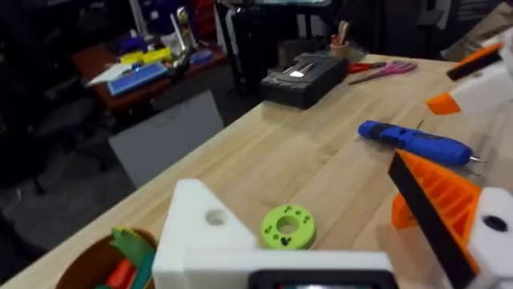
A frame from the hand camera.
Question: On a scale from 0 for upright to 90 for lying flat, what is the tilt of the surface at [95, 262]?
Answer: 9°

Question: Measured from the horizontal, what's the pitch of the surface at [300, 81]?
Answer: 1°

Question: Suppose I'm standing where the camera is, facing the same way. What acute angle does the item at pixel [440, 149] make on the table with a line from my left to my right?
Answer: 49°

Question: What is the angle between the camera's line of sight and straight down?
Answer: 55°

